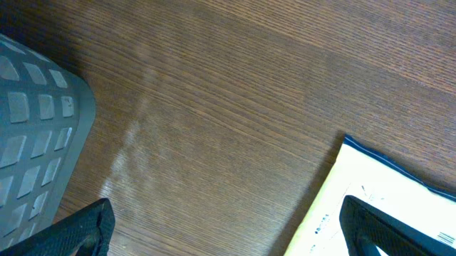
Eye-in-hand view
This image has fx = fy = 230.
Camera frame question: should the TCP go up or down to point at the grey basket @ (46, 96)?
up
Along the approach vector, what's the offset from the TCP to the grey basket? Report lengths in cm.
9.7
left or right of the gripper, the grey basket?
left
